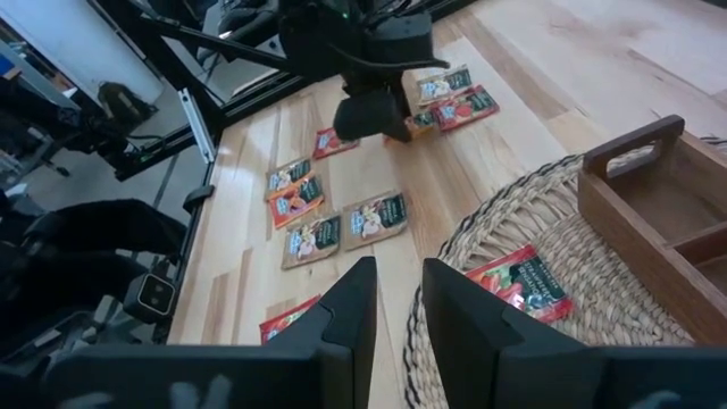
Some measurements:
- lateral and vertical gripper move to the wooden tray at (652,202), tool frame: 21.6 centimeters right, 4.3 centimeters down.
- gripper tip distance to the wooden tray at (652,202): 28.1 centimeters.
